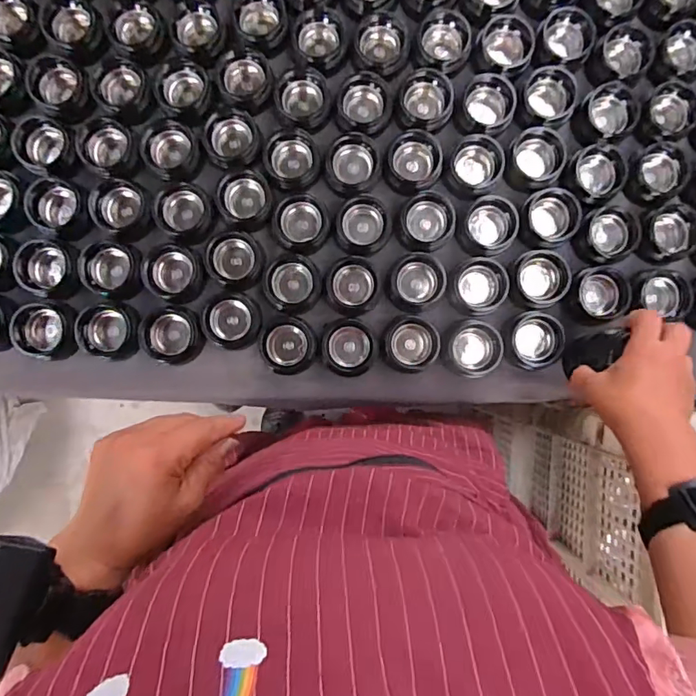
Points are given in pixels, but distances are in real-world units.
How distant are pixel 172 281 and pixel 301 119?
236 mm

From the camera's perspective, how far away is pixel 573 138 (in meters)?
0.613

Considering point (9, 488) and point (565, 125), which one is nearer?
point (565, 125)

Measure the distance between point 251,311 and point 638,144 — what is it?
498 millimetres

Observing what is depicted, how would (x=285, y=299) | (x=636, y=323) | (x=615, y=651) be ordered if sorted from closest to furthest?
(x=615, y=651)
(x=636, y=323)
(x=285, y=299)

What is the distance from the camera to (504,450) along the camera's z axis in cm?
101.5

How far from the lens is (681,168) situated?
59.2 centimetres

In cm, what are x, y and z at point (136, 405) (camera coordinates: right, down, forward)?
(-54.7, 14.8, 131.6)

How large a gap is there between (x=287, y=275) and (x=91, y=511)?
1.095 ft

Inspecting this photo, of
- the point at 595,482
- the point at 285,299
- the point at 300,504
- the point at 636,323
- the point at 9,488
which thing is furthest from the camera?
the point at 9,488

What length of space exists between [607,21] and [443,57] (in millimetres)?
208

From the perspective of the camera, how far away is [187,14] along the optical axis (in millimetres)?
574

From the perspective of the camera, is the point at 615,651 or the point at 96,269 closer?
the point at 615,651

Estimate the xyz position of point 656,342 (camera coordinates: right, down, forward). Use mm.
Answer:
(288, -5, 476)

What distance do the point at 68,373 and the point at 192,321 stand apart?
3.598 feet

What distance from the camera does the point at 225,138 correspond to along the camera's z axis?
59.3cm

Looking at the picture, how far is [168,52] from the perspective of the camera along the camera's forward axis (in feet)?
1.973

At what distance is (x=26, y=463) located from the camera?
1334mm

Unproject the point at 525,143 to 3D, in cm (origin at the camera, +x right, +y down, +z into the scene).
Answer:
(20.4, -23.5, 58.5)

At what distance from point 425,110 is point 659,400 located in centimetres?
40.5

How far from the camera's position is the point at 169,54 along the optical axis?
1.940 ft

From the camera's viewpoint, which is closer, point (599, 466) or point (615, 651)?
point (615, 651)

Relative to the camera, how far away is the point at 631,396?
0.452m
